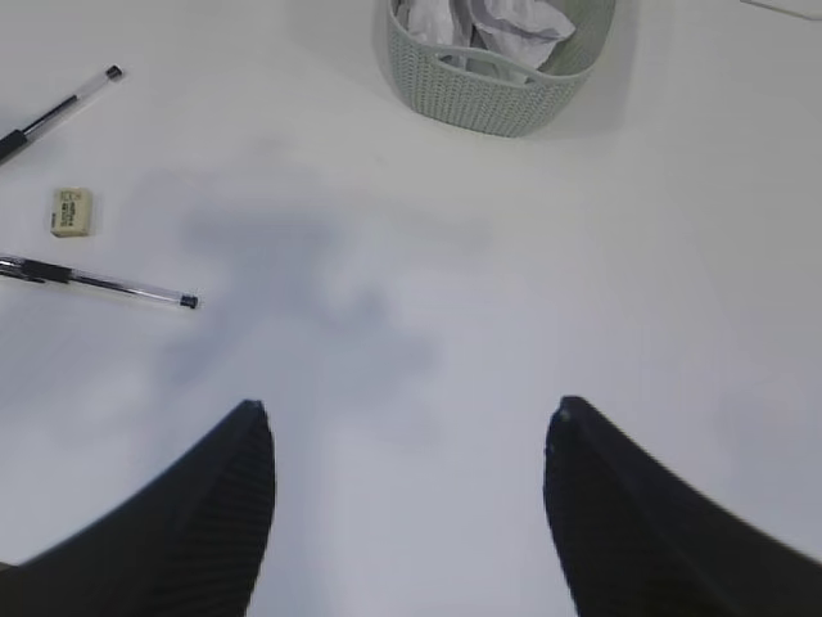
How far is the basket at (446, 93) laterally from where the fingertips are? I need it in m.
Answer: 0.03 m to the right
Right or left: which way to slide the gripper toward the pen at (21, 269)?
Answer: Left
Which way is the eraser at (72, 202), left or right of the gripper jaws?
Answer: Left
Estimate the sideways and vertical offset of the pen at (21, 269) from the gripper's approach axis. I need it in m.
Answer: 0.25 m to the left / 0.09 m down
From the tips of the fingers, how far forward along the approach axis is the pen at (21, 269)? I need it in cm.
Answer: Around 29 cm
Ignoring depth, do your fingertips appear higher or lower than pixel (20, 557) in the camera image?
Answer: Higher
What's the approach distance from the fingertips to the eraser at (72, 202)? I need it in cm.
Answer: Around 32 cm
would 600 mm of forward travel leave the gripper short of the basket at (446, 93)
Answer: No
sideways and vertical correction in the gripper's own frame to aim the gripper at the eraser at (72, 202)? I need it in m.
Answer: 0.22 m to the left / 0.05 m down
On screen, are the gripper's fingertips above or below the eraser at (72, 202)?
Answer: Below
